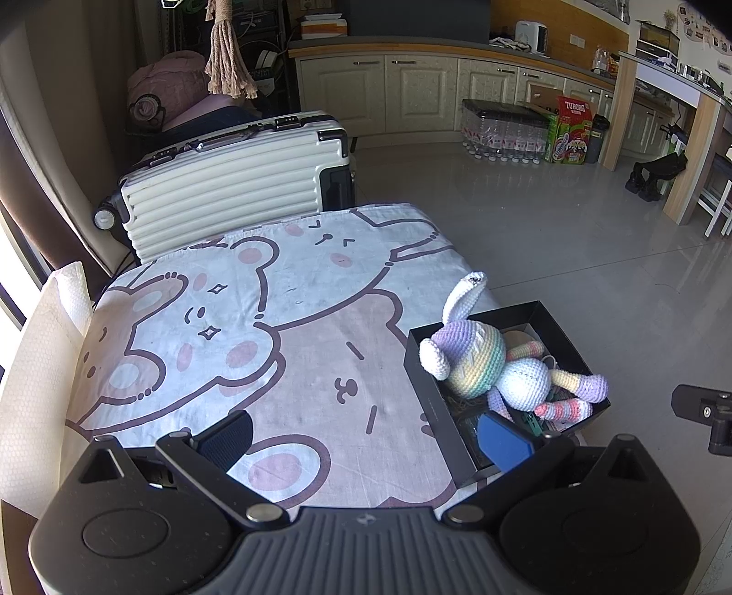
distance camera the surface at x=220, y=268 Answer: 566 millimeters.
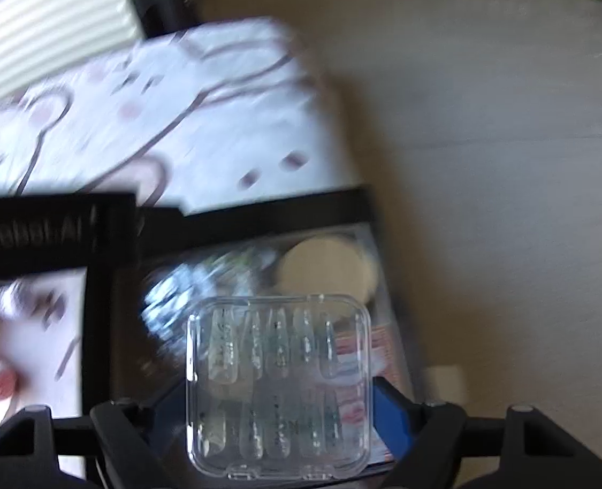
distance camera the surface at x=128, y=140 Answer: 359 millimeters.
